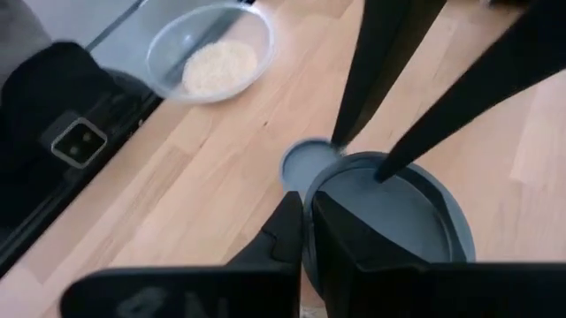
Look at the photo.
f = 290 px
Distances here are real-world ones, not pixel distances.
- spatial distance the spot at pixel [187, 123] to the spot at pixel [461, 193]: 296 millimeters
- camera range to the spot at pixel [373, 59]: 92 millimeters
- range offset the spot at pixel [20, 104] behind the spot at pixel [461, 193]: 217 millimeters
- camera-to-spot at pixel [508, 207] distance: 242 millimeters
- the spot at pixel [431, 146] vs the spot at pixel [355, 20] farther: the spot at pixel [355, 20]
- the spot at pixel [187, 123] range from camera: 341 millimeters
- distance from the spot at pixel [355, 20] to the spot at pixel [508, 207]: 282 millimeters
